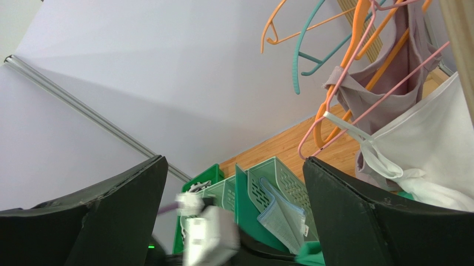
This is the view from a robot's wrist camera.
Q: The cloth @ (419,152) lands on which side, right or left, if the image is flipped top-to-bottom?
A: Right
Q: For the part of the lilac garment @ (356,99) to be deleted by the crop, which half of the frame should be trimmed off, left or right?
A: Right
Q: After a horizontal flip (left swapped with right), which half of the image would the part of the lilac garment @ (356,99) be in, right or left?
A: Left
